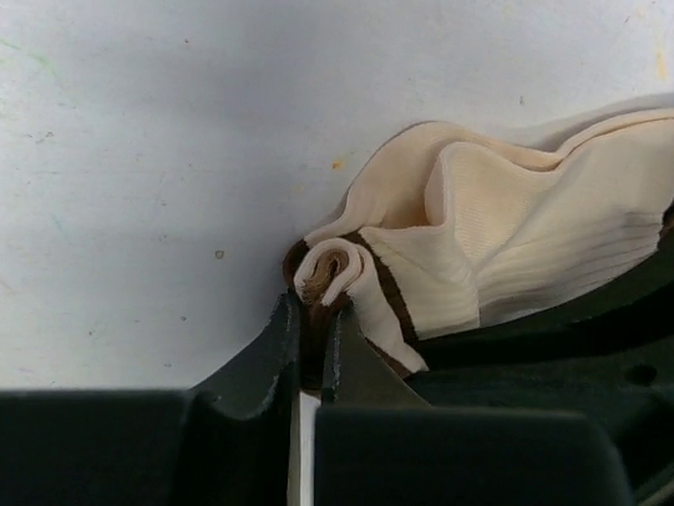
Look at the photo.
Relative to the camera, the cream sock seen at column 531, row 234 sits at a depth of 7.2 inches.
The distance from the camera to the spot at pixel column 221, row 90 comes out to 4.8 inches.
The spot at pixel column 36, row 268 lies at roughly 4.8 inches from the camera.
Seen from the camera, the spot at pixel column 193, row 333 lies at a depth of 5.9 inches.
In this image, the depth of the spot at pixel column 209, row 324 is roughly 6.0 inches.
